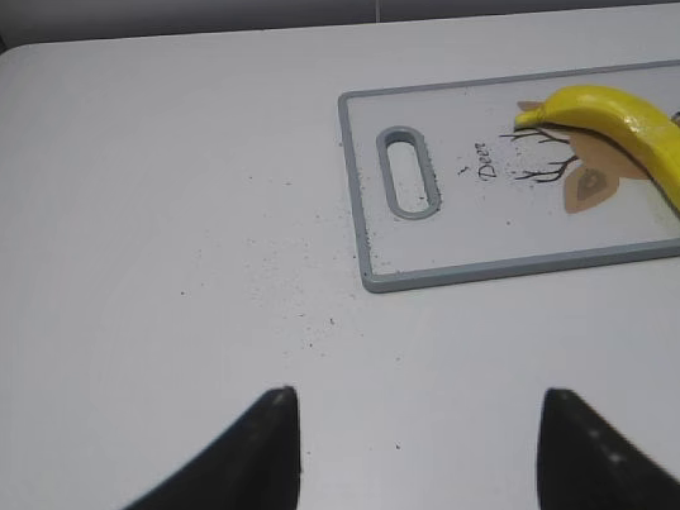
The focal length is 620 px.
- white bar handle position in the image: not found
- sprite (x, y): can't see any sprite
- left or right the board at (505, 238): right
